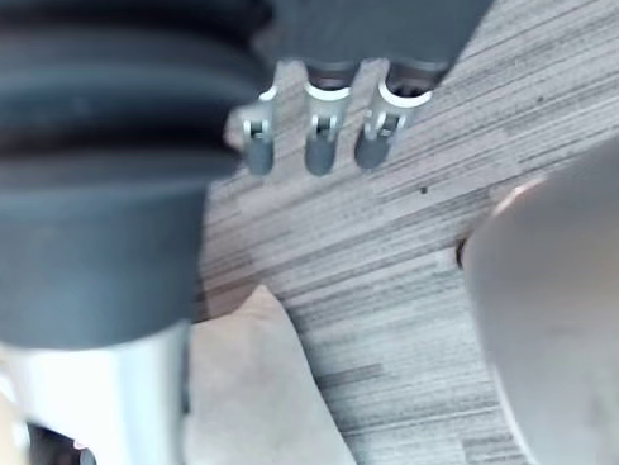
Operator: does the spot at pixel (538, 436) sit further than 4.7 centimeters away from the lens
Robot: yes
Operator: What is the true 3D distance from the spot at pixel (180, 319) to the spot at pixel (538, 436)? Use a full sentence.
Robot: The distance from the spot at pixel (180, 319) to the spot at pixel (538, 436) is 10 centimeters.
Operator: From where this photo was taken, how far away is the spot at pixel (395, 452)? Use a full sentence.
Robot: The spot at pixel (395, 452) appears at a camera distance of 53 centimeters.
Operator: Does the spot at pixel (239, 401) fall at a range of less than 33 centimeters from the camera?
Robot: no
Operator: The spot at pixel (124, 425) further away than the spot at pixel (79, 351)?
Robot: yes
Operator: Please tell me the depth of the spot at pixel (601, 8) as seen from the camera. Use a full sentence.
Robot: By my estimate, the spot at pixel (601, 8) is 56 centimeters from the camera.
